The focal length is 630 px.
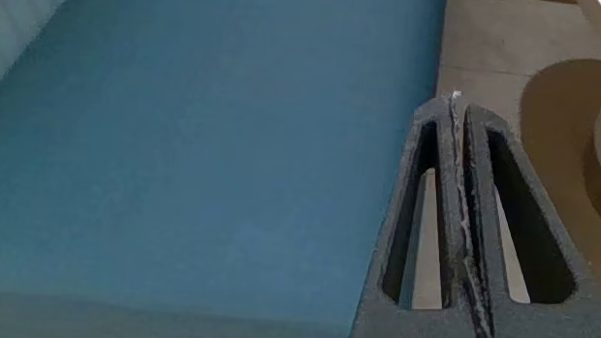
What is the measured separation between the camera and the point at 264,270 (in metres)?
0.58

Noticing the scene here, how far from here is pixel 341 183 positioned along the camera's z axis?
0.64 m

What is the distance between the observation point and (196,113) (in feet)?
2.35

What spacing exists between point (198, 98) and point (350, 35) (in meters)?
0.20

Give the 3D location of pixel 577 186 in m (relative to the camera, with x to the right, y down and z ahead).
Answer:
(0.545, 0.036, 1.185)

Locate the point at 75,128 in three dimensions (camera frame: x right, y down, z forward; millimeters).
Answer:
(-234, -44, 710)

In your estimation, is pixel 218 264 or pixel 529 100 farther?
pixel 529 100

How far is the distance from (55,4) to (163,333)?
0.48 m

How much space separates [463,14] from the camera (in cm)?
161.5

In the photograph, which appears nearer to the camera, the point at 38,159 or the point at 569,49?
the point at 38,159

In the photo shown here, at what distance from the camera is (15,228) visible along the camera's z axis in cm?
63.0

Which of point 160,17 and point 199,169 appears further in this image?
point 160,17

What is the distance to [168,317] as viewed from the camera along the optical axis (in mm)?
577

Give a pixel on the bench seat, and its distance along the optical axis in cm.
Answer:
(210, 79), 75.1 cm

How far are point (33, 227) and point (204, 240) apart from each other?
6.25 inches

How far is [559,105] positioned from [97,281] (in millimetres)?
1077

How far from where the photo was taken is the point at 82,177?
66.4 cm

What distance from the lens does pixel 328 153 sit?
666 millimetres
